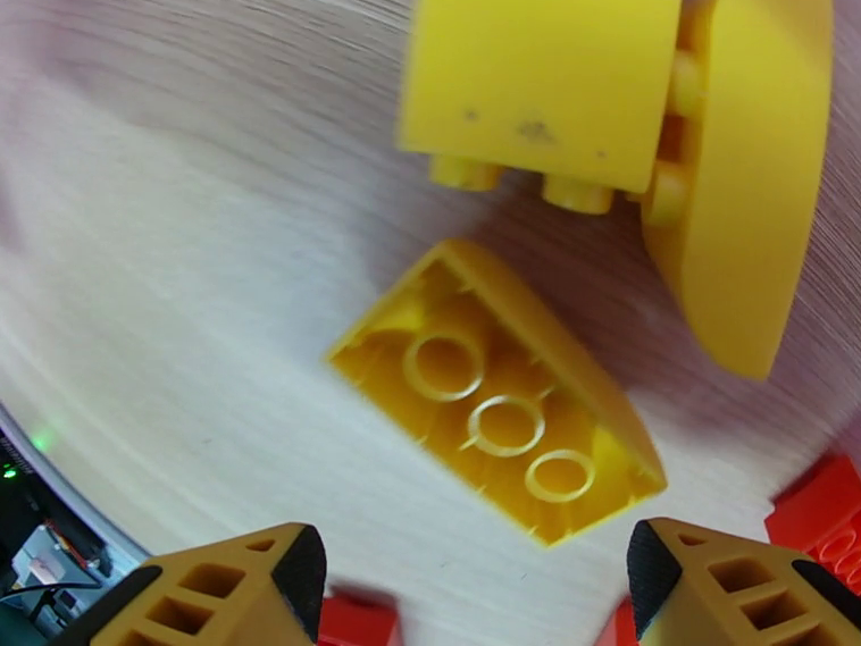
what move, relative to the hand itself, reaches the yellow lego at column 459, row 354 0.4 cm to the left, then 4.0 cm up, then 1.4 cm forward
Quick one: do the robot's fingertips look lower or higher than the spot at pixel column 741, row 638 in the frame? higher
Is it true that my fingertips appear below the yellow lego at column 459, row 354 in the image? yes
